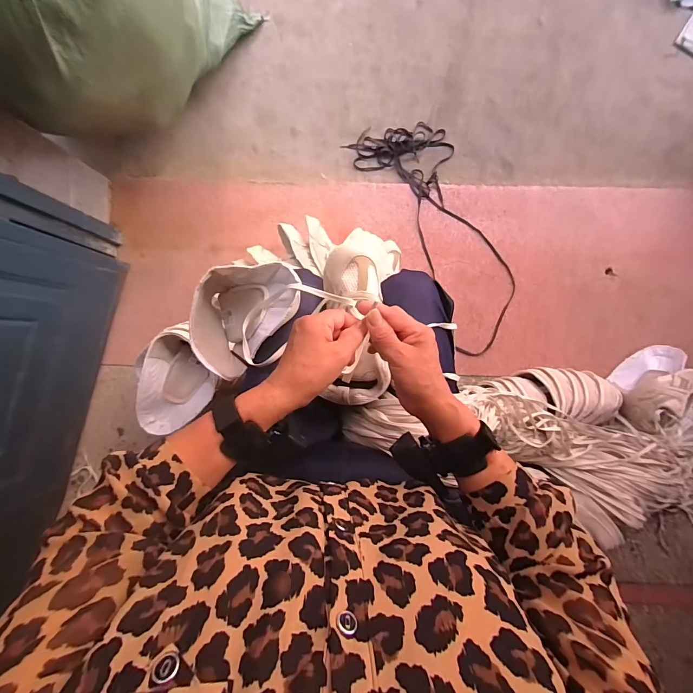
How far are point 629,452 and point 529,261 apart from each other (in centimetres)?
50.0

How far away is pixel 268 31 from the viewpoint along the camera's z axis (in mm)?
943

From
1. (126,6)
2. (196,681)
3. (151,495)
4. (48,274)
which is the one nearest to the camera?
(196,681)

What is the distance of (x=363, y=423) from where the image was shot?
0.483 metres

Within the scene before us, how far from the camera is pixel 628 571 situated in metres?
0.953

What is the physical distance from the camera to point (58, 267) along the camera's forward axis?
690 mm

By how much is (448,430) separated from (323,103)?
93.2cm

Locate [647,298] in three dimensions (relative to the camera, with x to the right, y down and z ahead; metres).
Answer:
(0.794, -0.128, 0.936)

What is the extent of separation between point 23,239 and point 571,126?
124.2 cm

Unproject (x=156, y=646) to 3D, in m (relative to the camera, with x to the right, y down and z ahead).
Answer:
(-0.099, 0.156, 0.185)

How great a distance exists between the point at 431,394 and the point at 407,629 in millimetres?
179

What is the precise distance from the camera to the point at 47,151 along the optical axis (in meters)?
0.712

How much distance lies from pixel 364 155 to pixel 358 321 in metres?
0.726

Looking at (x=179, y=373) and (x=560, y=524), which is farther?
(x=179, y=373)

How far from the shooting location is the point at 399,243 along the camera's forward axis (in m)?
0.915

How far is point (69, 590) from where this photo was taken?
0.734 feet

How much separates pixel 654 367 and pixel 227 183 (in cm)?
119.8

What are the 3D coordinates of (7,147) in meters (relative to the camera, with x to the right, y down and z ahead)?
(-0.607, -0.357, 0.636)

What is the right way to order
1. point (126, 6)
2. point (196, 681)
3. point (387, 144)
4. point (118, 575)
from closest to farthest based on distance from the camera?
point (196, 681) < point (118, 575) < point (126, 6) < point (387, 144)

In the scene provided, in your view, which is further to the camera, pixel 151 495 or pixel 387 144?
pixel 387 144

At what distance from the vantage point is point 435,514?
0.297 meters

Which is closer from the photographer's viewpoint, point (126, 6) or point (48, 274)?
point (126, 6)

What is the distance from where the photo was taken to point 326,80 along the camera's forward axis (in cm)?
92.2
